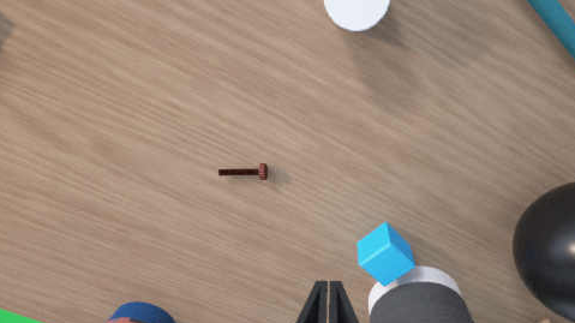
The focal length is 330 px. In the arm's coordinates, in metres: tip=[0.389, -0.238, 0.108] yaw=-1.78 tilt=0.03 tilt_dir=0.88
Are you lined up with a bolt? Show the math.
Bolt: at (247, 172)
Where the gripper would land: (334, 192)
Error right in the image ≈ -0.050 m
Error up in the image ≈ 0.014 m
Image right, in the arm's axes = (cos(yaw), sin(yaw)) = (cos(-1.78), sin(-1.78)) = (-0.208, -0.978)
Image up, in the arm's axes = (-sin(yaw), cos(yaw)) = (0.978, -0.208)
Move = error right × image right + error up × image up = -0.050 × (-0.208, -0.978) + 0.014 × (0.978, -0.208) = (0.024, 0.046) m
Target = tip + move = (0.389, -0.238) + (0.024, 0.046) = (0.413, -0.192) m
Length of the move = √(0.024² + 0.046²) = 0.052 m
Lined up (within 0.02 m)? 0.052 ≥ 0.02, so no
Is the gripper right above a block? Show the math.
Block: at (385, 255)
Where the gripper would land: (334, 192)
Error right in the image ≈ 0.030 m
Error up in the image ≈ -0.026 m
Image right, in the arm's axes = (cos(yaw), sin(yaw)) = (cos(-1.78), sin(-1.78)) = (-0.208, -0.978)
Image up, in the arm's axes = (-sin(yaw), cos(yaw)) = (0.978, -0.208)
Move = error right × image right + error up × image up = 0.030 × (-0.208, -0.978) + (-0.026) × (0.978, -0.208) = (-0.032, -0.024) m
Target = tip + move = (0.389, -0.238) + (-0.032, -0.024) = (0.357, -0.262) m
Length of the move = √((-0.032)² + (-0.024)²) = 0.040 m
Lined up (within 0.02 m)? 0.040 ≥ 0.02, so no
